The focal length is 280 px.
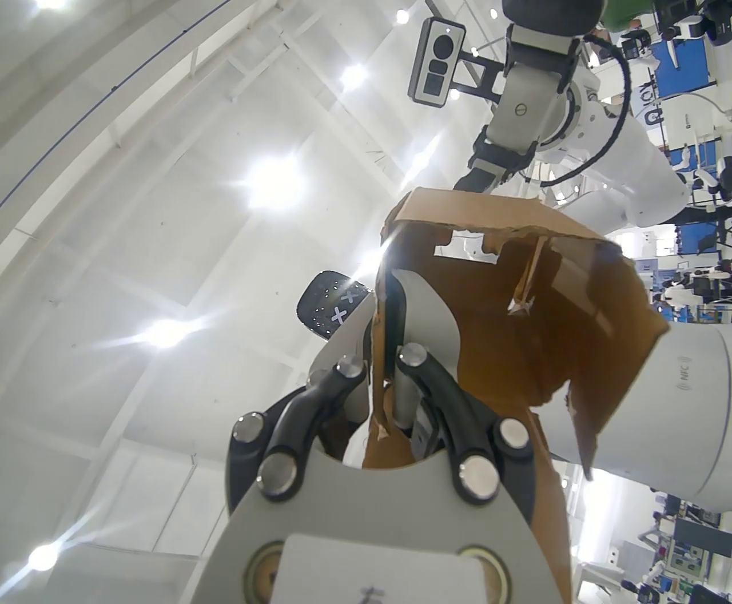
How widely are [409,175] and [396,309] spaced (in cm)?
462.1

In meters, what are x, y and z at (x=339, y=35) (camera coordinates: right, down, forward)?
(-0.563, -3.589, 3.778)

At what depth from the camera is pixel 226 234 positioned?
141.32 inches

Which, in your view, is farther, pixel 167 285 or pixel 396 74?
pixel 396 74

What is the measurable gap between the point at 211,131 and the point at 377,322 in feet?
14.447

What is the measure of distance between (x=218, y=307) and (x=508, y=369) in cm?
417.6

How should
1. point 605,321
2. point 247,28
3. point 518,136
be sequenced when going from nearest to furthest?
point 605,321 → point 518,136 → point 247,28

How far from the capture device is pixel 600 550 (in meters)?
3.836

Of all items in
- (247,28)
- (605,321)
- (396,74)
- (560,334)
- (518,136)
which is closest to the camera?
(605,321)

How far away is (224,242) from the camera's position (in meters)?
3.596

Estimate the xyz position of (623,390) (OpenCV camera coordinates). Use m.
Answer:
(0.086, 0.037, 0.094)

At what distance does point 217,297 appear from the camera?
143.39 inches

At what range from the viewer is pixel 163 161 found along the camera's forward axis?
10.530 feet

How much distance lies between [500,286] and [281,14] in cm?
512.3

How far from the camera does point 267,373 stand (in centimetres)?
400.4

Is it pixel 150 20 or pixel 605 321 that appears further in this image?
pixel 150 20

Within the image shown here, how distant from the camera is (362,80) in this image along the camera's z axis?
3951 millimetres

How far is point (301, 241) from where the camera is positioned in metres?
3.922

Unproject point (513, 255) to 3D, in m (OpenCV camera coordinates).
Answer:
(0.085, -0.019, 0.173)

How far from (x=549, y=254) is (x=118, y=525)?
20.148 ft

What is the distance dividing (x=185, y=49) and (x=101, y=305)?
3278 millimetres

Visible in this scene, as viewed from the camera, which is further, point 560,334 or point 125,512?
point 125,512

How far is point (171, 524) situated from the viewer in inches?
145.20
